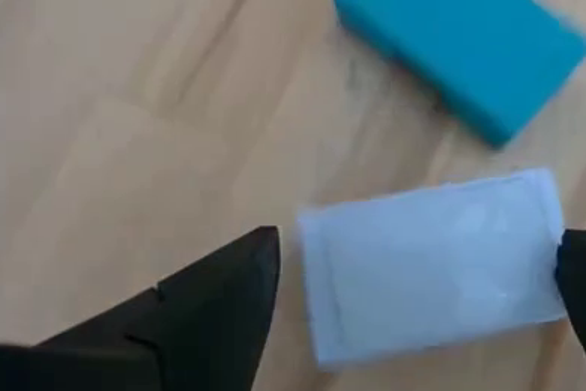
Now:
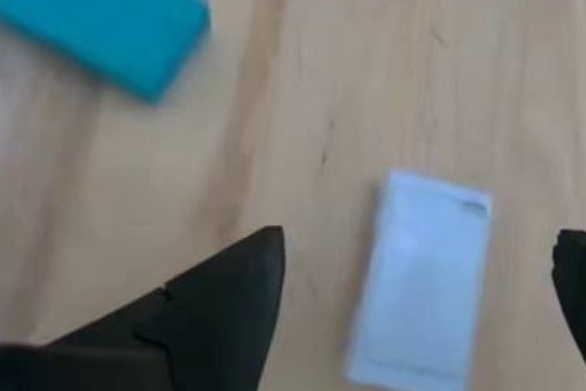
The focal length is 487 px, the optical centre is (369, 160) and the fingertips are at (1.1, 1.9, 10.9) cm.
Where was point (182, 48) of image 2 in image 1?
[550, 92]
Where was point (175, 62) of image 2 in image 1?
[537, 106]
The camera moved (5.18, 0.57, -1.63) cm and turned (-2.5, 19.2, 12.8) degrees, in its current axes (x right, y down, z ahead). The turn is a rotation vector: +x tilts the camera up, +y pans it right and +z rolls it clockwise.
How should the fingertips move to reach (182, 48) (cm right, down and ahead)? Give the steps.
Match in image 1: (550, 92)
Lens distortion: small
Without the rotation = (550, 92) rotated by (2.5, -19.2, -12.8) degrees = (361, 56)
Shift in x = 361 - 182 = 179 px
Pixels from centre = 361 - 369 = -8 px
Depth = (focal length · move right - pixels from centre · move ahead) / shift = (487 · 5.18 - (-8) · (-1.63)) / 179 = (2522.66 - 13.04) / 179 = 2509.62 / 179 = 14.0 cm
Right of the camera = (x - centre x) · depth / focal length = (182 - 369) · 14.0 / 487 = -5.4 cm
Down from the camera = (y - centre y) · depth / focal length = (48 - 160) · 14.0 / 487 = -3.2 cm
Offset = (right, down, depth) - fingertips = (-5.4, -3.2, 14.0) - (1.1, 1.9, 10.9) = (-6.5, -5.1, 3.1) cm
Is that point where the fingertips would close? no
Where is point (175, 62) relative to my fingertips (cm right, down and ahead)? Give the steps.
Match in image 1: (537, 106)
Lens distortion: small
Without the rotation = (537, 106) rotated by (2.5, -19.2, -12.8) degrees = (352, 71)
Shift in x = 352 - 175 = 177 px
Pixels from centre = 352 - 369 = -17 px
Depth = (focal length · move right - pixels from centre · move ahead) / shift = (487 · 5.18 - (-17) · (-1.63)) / 177 = (2522.66 - 27.71) / 177 = 2494.95 / 177 = 14.1 cm
Right of the camera = (x - centre x) · depth / focal length = (175 - 369) · 14.1 / 487 = -5.6 cm
Down from the camera = (y - centre y) · depth / focal length = (62 - 160) · 14.1 / 487 = -2.8 cm
Offset = (right, down, depth) - fingertips = (-5.6, -2.8, 14.1) - (1.1, 1.9, 10.9) = (-6.7, -4.7, 3.2) cm
Is that point where the fingertips would close? no
